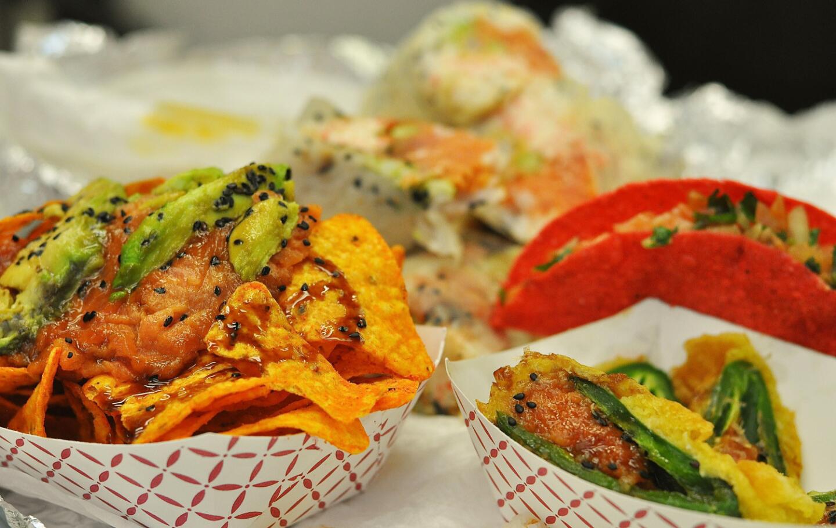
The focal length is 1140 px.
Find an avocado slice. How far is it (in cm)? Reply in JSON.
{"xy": [195, 219], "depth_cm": 37.5}
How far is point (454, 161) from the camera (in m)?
0.514
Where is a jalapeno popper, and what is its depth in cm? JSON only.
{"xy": [738, 402], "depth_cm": 40.5}
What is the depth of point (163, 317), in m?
0.358
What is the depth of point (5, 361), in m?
0.362
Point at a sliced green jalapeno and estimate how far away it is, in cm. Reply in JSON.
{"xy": [746, 410], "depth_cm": 40.4}
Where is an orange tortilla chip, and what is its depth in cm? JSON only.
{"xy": [286, 355], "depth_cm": 34.8}
